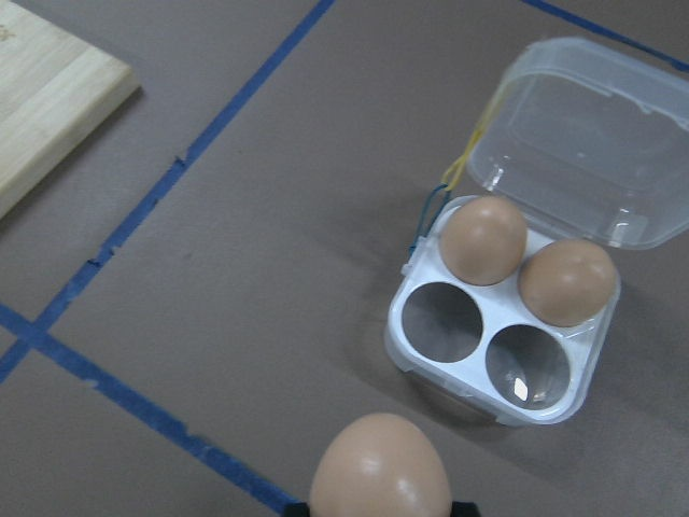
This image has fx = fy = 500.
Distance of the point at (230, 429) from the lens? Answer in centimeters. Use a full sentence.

The range from the camera to the point at (230, 429) is 25.8 centimeters.

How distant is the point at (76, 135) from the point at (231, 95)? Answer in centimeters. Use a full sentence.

The segment joining the point at (231, 95) and the point at (76, 135) has a length of 10.2 centimeters.

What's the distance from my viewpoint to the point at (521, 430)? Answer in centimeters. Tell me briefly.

The depth of the point at (521, 430) is 26.5 centimeters.

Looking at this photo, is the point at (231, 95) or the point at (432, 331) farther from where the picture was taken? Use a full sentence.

Measured from the camera, the farther of the point at (231, 95) and the point at (432, 331) is the point at (231, 95).

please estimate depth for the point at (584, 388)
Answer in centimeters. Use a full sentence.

In this image, the depth of the point at (584, 388) is roughly 24.6 centimeters.

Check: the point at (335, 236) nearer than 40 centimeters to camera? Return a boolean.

true

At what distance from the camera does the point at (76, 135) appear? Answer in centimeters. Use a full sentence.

The picture puts the point at (76, 135) at a depth of 31.6 centimeters.

